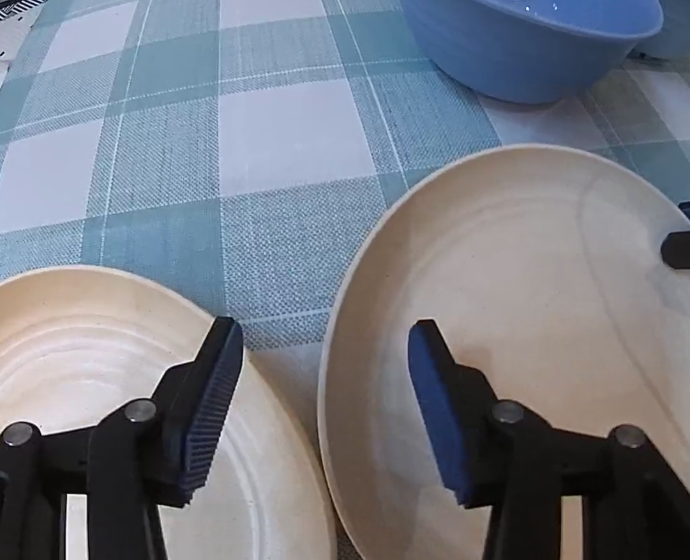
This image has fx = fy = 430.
**Question:** Check which of the point at (578, 247) and the point at (5, 462) is farther from the camera.
**Answer:** the point at (578, 247)

**Question:** Straight-line distance, the point at (477, 28) to the point at (578, 247)? Give it in centimeters. Round it.
**Answer:** approx. 13 cm

**Question:** Nearer to camera: the point at (477, 28), or the point at (261, 105)?
**Answer:** the point at (477, 28)

**Question:** Under 40 cm from the camera, the point at (408, 383)?
**Answer:** yes

**Question:** How far from the camera would you say the point at (180, 353) is? Give it in centimeters. Round it.
**Answer:** approx. 18 cm

**Question:** What depth would a depth sensor at the camera report for the point at (288, 356)? Give it in centimeters. Round it.
**Answer:** approx. 20 cm

